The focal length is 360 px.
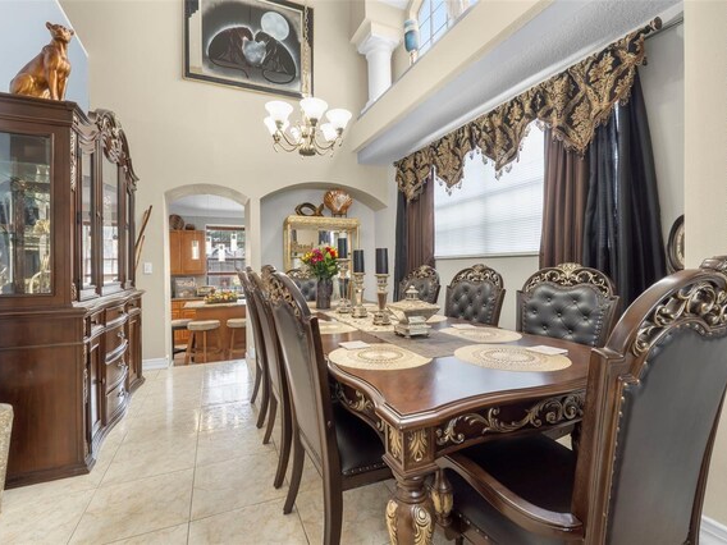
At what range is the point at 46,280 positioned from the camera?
193cm

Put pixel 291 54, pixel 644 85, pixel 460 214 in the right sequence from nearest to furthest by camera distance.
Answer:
1. pixel 644 85
2. pixel 460 214
3. pixel 291 54

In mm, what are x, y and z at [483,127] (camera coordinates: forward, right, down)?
(3376, 1113, -1353)

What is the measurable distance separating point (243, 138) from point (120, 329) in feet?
9.00

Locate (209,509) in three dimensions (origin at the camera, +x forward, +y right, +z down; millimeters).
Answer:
(1699, -734, 1128)

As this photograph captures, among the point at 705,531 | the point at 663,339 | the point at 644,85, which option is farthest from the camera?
the point at 644,85

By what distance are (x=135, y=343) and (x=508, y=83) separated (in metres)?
4.04

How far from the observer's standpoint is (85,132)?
2.18m

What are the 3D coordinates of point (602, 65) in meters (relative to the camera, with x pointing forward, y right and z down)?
(2.33, 1.52, -1.32)

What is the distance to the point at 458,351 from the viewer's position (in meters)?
1.54

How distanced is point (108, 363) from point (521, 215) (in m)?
3.45

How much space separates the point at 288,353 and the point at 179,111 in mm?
4024

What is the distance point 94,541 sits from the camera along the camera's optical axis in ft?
4.91

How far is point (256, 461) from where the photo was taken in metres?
2.13

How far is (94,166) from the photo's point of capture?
7.84ft

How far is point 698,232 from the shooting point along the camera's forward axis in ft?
4.94

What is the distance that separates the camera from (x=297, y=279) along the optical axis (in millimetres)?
3719

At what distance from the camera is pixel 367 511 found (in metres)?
1.71

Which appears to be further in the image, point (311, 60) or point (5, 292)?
point (311, 60)

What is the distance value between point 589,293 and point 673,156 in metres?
1.06

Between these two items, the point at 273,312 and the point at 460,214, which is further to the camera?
the point at 460,214

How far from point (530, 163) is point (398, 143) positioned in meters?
1.69

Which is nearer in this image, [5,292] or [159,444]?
[5,292]
